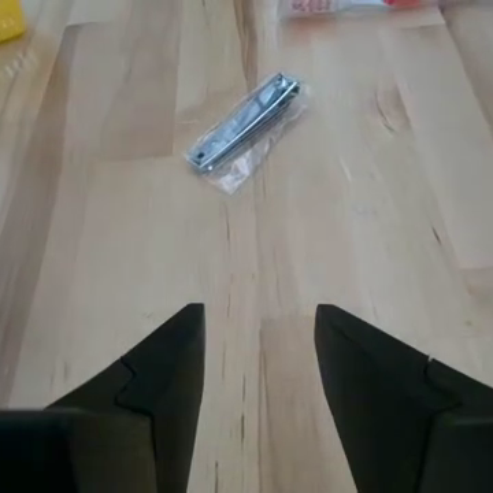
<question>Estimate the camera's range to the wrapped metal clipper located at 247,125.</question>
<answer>~253 mm</answer>
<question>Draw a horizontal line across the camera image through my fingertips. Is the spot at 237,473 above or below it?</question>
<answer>Below</answer>
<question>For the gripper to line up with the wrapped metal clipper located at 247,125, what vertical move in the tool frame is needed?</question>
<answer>Up by 36 mm</answer>
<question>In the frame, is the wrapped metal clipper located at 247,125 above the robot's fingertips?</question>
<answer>Yes</answer>
